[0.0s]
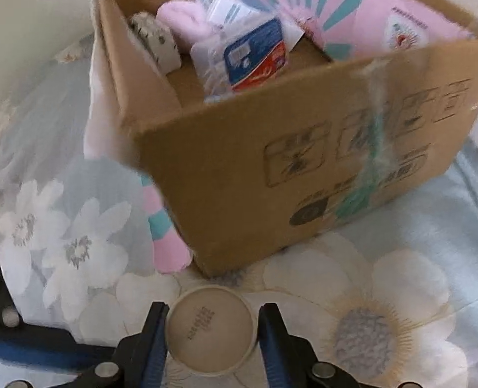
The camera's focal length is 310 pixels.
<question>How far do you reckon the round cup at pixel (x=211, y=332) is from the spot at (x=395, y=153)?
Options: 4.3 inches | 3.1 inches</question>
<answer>4.3 inches</answer>
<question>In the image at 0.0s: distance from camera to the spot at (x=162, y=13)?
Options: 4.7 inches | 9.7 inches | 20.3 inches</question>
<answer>9.7 inches</answer>
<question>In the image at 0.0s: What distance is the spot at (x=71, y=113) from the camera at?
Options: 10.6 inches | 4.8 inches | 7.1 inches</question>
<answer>10.6 inches</answer>
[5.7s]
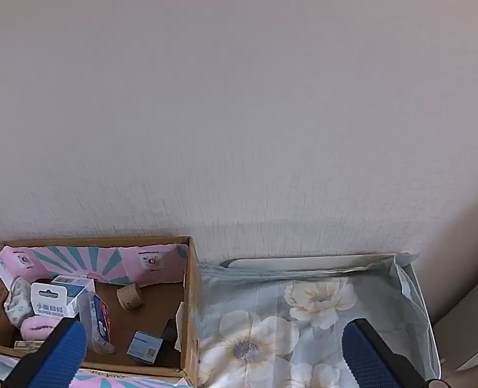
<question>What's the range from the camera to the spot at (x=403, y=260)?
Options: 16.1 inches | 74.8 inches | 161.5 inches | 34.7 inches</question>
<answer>16.1 inches</answer>
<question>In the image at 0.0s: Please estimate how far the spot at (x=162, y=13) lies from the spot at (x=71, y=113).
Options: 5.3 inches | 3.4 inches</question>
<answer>5.3 inches</answer>
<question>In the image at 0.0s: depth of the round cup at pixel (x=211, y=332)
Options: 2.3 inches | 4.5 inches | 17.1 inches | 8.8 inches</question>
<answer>4.5 inches</answer>
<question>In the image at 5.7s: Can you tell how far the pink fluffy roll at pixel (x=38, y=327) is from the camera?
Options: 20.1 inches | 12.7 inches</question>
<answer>12.7 inches</answer>
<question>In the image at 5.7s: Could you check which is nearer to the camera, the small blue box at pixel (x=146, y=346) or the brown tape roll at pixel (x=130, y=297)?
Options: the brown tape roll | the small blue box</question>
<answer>the small blue box</answer>
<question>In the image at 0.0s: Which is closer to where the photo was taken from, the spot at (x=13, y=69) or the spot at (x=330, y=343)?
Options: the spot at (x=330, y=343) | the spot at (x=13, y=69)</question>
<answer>the spot at (x=330, y=343)</answer>
